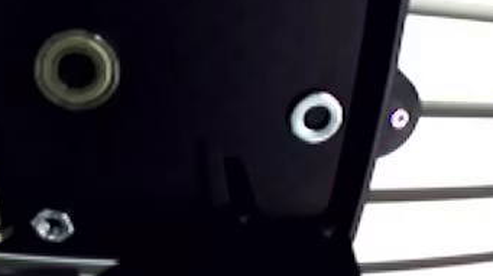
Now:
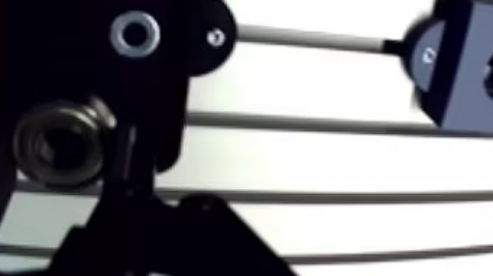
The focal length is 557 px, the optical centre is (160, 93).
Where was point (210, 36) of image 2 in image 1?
[394, 118]
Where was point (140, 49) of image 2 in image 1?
[321, 133]
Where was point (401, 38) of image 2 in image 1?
out of view
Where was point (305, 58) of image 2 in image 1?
[473, 129]
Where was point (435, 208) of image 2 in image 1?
out of view
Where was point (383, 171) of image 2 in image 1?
out of view
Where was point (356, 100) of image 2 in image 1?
out of view
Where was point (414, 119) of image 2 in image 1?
out of view
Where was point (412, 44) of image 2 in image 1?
out of view
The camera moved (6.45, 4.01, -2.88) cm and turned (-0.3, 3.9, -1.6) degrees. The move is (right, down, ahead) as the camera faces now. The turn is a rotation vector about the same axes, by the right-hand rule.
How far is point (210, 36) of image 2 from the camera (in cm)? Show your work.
Match in image 1: (394, 118)
Lens distortion: too large to triangulate
Estimated depth: about 27.1 cm
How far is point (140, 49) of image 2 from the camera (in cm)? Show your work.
Match in image 1: (321, 133)
Lens distortion: too large to triangulate
Estimated depth: about 27.4 cm
